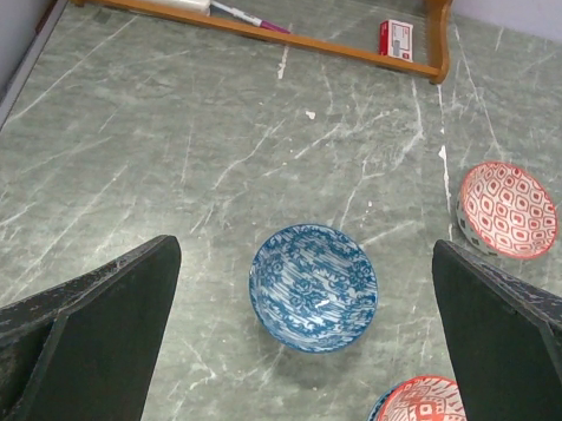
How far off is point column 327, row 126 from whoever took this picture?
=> The depth is 56.7 cm.
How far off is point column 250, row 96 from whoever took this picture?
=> The depth is 56.7 cm.
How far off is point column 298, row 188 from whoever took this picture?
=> The depth is 52.1 cm.
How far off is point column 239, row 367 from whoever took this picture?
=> The depth is 42.9 cm.
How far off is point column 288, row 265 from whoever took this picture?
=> The depth is 46.1 cm.
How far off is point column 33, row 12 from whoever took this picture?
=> The depth is 56.6 cm.
